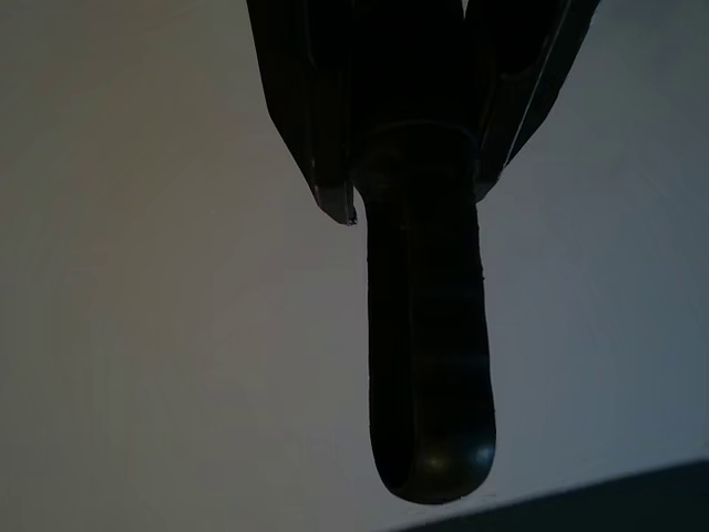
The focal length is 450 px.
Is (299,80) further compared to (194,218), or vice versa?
(194,218)

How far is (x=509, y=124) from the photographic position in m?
0.07

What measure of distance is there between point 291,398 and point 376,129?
0.821 ft

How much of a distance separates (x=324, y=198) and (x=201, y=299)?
231 mm

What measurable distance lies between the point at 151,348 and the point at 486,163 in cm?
29.4

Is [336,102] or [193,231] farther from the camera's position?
[193,231]

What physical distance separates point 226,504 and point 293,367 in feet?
0.41

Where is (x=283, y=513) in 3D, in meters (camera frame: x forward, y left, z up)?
(0.307, 0.049, -0.173)

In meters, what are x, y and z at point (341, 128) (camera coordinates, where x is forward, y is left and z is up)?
(0.068, 0.002, 0.020)

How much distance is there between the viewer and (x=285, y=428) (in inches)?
11.56

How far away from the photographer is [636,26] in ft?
0.66

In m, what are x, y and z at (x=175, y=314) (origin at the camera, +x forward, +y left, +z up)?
(0.299, 0.119, -0.036)

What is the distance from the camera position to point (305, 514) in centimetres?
30.2

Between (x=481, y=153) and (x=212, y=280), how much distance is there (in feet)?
0.80

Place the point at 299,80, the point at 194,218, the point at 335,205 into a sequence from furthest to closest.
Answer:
1. the point at 194,218
2. the point at 335,205
3. the point at 299,80

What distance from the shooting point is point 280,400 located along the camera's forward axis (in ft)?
0.95

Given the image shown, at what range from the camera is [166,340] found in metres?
0.30

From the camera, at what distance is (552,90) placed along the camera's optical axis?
0.224 feet

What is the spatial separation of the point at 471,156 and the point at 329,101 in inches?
0.88

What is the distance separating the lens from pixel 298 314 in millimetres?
275

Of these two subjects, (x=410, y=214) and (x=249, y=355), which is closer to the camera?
(x=410, y=214)

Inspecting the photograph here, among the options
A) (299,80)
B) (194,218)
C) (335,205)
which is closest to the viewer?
(299,80)

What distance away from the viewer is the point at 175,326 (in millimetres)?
300
